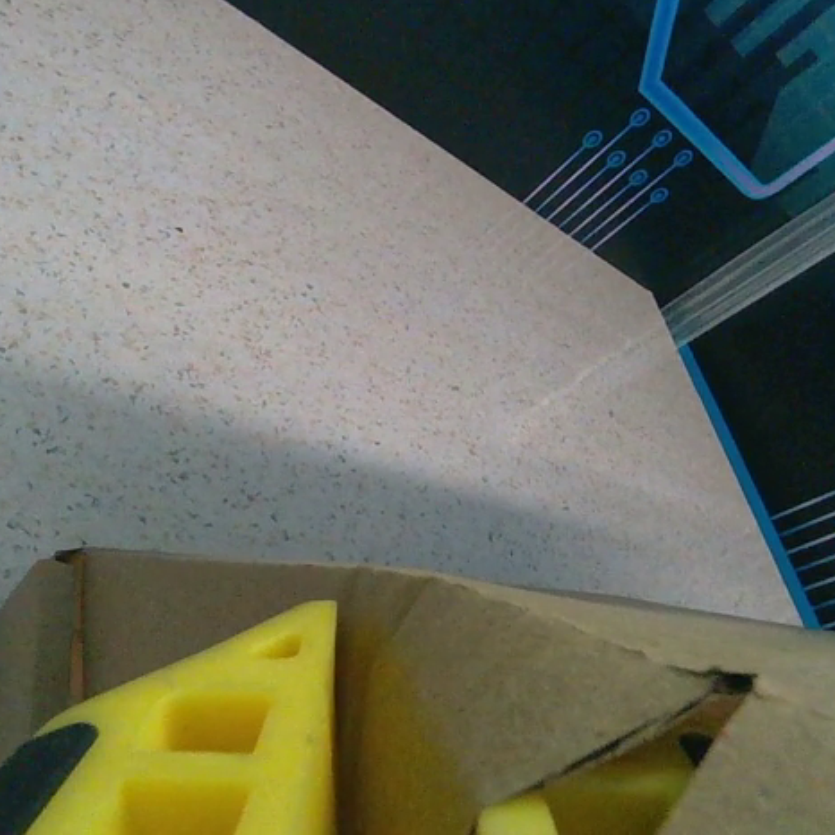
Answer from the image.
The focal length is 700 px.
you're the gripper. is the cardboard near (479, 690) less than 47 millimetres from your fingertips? yes
